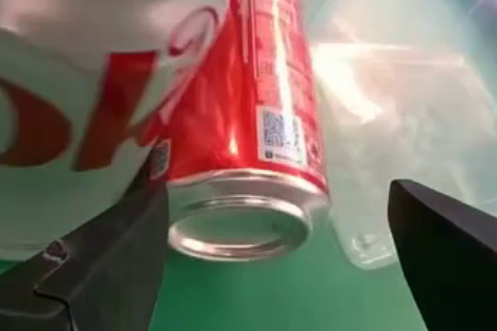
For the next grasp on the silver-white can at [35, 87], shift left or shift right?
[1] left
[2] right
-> 1
